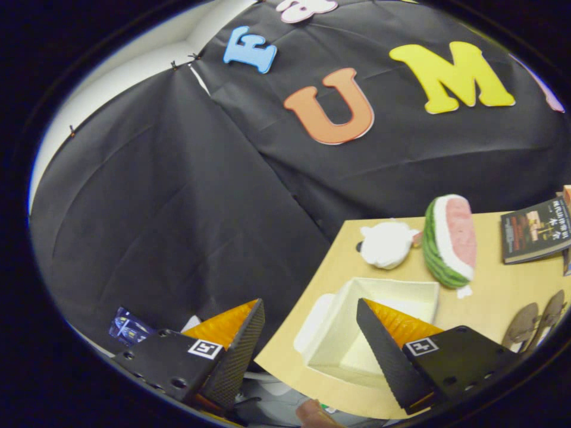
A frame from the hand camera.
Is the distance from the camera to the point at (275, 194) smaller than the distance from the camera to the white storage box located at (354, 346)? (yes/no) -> no
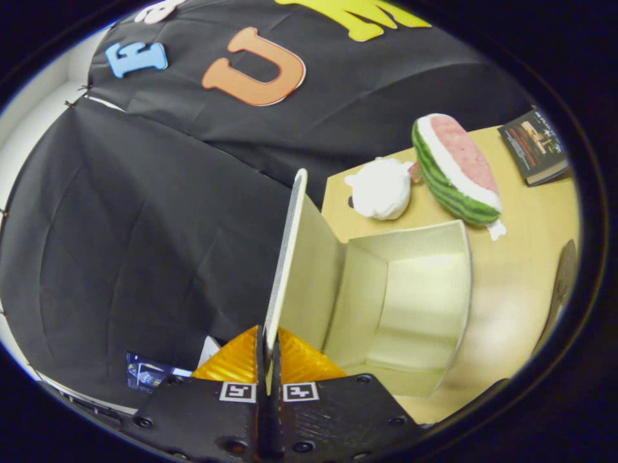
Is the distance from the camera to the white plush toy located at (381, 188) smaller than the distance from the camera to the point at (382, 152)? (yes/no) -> yes
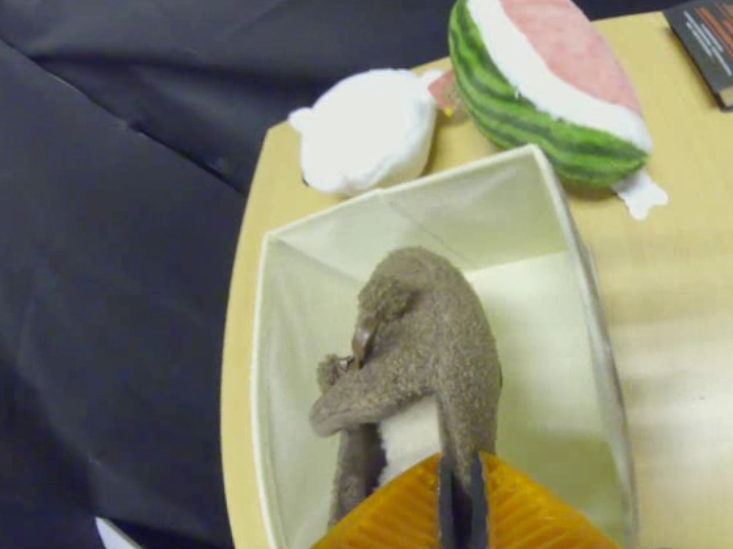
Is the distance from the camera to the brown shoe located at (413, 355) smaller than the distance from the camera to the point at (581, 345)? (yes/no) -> yes
